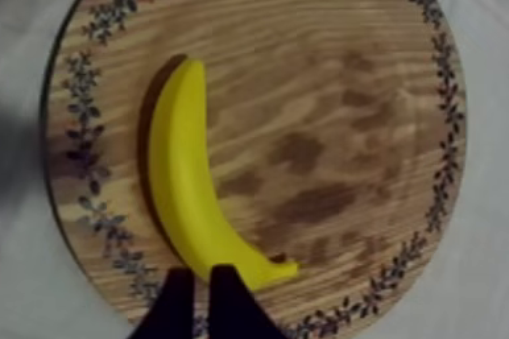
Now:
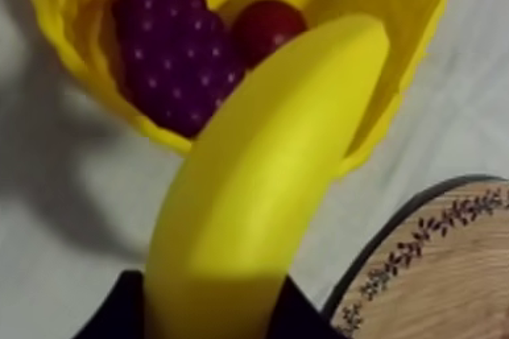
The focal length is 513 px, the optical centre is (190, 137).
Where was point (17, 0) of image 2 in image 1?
out of view
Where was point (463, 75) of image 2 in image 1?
out of view
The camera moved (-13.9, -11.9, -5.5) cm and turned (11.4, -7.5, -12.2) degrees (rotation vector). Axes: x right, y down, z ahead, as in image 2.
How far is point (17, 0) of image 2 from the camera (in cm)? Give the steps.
In image 1: out of view, so can't triangulate
Depth by eye ≈ 31.7 cm
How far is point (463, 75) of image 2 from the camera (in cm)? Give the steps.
In image 1: out of view, so can't triangulate
Depth by eye ≈ 40.4 cm
